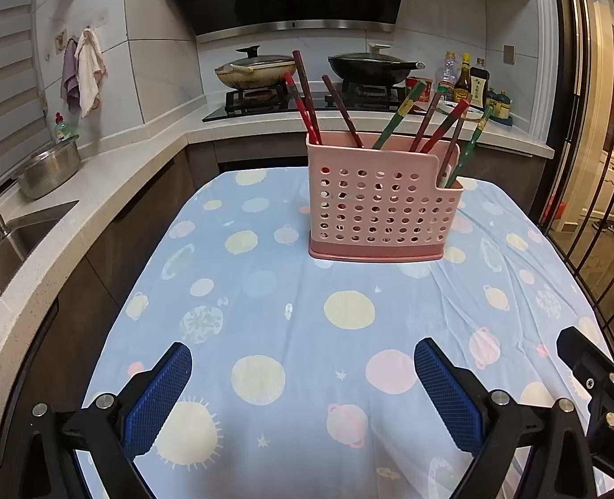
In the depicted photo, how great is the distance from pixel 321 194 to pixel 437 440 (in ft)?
0.883

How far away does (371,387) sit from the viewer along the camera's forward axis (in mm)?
214

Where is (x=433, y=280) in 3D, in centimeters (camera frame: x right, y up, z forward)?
(15.5, -3.7, 30.8)

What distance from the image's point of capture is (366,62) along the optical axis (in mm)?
750

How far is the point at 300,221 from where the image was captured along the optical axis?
0.406 meters

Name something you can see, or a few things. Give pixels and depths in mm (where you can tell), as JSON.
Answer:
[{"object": "pink perforated utensil holder", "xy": [382, 208], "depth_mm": 292}, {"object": "steel bowl", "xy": [48, 172]}]

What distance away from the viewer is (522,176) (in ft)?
2.547

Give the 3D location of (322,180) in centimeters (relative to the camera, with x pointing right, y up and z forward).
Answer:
(1.7, 7.3, 28.5)

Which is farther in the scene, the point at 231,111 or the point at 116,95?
the point at 231,111

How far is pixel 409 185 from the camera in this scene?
27.2 cm

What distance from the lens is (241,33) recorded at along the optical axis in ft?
2.985

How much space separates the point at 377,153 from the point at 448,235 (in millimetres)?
204

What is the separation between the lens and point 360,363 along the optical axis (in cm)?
23.3

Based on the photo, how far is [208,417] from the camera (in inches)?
7.54

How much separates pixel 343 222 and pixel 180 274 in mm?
215

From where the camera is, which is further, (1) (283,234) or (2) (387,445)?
(1) (283,234)

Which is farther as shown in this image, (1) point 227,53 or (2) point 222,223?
(1) point 227,53

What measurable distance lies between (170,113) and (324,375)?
3.275 ft
